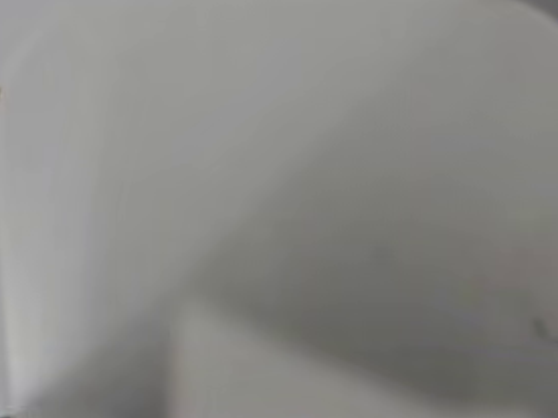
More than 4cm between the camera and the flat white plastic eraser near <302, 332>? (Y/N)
Y
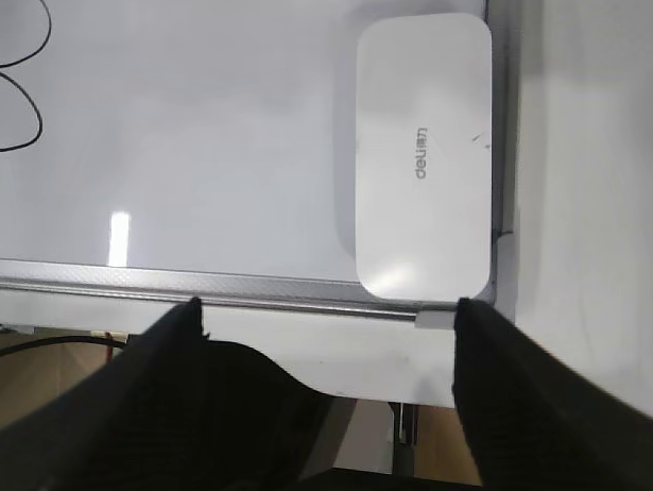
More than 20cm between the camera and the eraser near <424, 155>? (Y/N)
Y
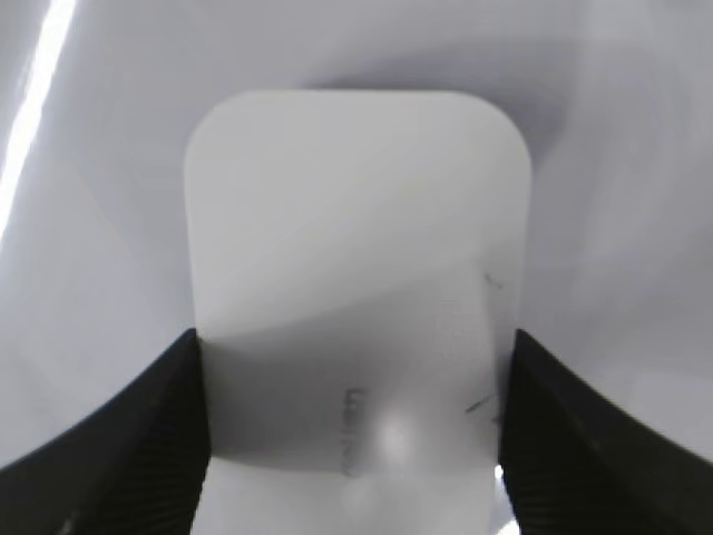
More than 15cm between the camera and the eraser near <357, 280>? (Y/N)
N
